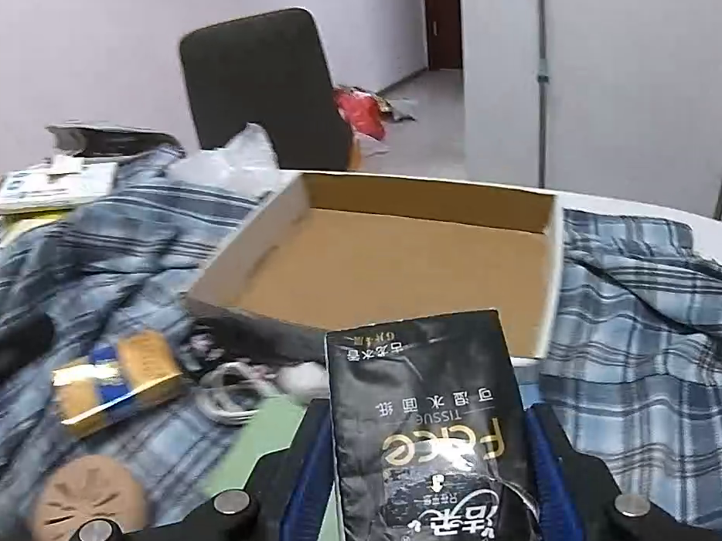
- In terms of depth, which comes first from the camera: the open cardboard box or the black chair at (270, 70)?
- the open cardboard box
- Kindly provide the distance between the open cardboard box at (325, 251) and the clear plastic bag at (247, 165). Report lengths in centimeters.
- 18.4 centimetres
